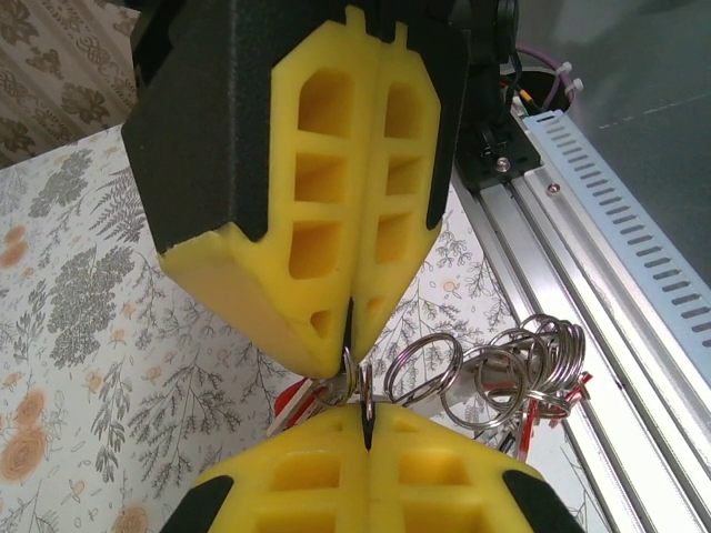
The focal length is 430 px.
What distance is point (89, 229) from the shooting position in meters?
0.528

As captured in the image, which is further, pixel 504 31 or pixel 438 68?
pixel 504 31

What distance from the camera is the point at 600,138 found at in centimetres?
39.5

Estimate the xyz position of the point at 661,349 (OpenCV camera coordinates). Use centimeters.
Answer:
(20.1, 5.5, 28.5)

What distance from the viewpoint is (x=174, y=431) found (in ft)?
1.137

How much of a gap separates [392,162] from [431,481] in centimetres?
5.8

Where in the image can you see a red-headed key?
(292, 402)

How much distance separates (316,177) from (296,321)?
0.084ft

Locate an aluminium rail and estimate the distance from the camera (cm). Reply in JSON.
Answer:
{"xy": [600, 222], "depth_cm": 34.8}

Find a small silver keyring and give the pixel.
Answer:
(366, 384)

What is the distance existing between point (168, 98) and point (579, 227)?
0.351 m

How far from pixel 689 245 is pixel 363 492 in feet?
1.178

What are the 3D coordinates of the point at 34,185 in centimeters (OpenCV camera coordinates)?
(-47.1, -11.8, 62.1)

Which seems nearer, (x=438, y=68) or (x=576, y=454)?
(x=438, y=68)

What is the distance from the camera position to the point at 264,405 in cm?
33.8

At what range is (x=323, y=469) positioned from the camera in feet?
0.233

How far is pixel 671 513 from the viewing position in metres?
0.238

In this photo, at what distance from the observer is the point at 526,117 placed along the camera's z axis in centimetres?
43.9

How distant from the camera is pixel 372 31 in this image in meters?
0.071

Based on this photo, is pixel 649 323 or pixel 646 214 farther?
pixel 646 214
